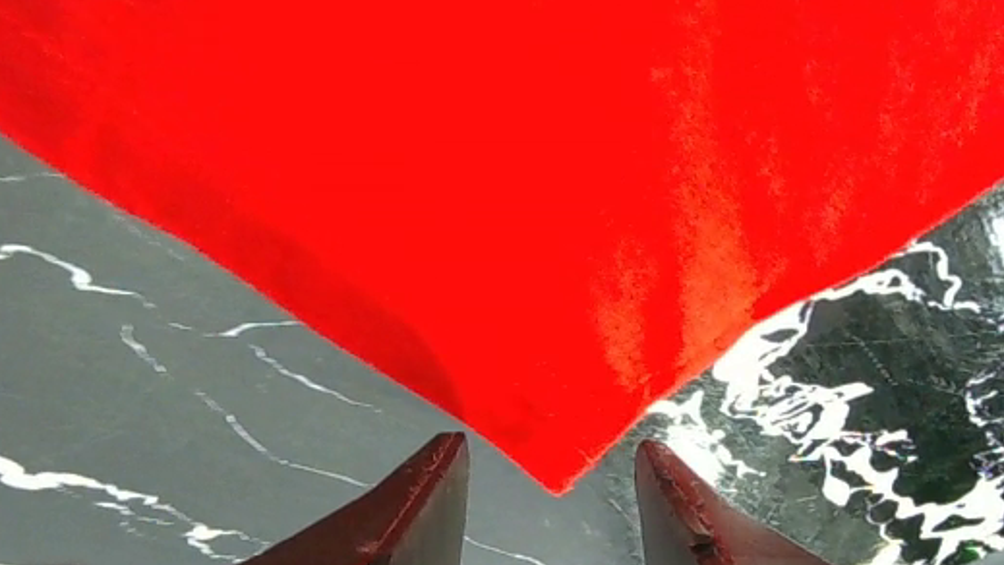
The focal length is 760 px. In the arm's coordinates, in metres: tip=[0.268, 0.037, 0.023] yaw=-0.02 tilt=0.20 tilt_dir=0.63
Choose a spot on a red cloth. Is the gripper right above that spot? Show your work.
Red cloth: at (534, 140)
Where the gripper would land: (544, 418)
Error right in the picture: about -0.002 m
Error up in the picture: about 0.061 m
Picture right, in the arm's axes = (cos(yaw), sin(yaw)) = (cos(-0.02), sin(-0.02)) = (1.000, -0.020)
Picture up, in the arm's axes = (-sin(yaw), cos(yaw)) = (0.020, 1.000)
Move = error right * picture right + error up * picture up = -0.002 * (1.000, -0.020) + 0.061 * (0.020, 1.000) = (-0.001, 0.061) m
Goal = tip + move = (0.268, 0.037) + (-0.001, 0.061) = (0.267, 0.098) m
Length of the move = sqrt((-0.001)^2 + 0.061^2) = 0.061 m
Lined up (within 0.02 m)? 0.061 >= 0.02, so no
